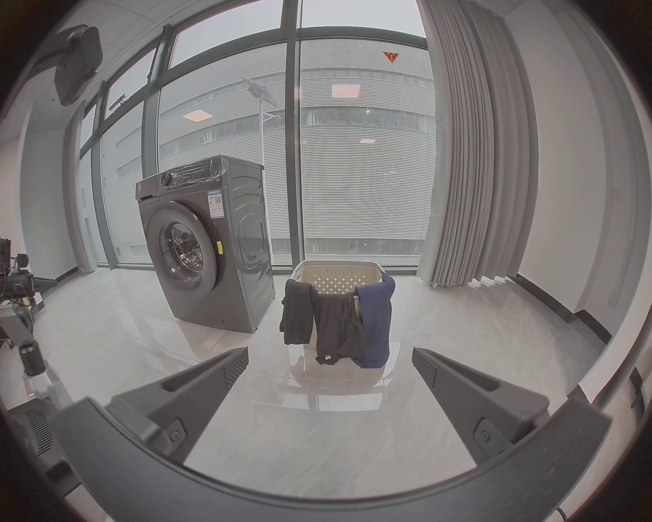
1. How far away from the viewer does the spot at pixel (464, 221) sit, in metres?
1.005 m or so.
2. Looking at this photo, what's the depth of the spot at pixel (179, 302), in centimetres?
It's about 79.9 cm away.
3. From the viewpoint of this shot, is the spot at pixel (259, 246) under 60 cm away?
no
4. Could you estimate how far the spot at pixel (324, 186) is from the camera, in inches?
It's roughly 50.3 in from the lens.
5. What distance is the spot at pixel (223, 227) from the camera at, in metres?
Around 0.616 m.
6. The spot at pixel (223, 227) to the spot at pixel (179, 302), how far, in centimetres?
Approximately 59.0 cm.
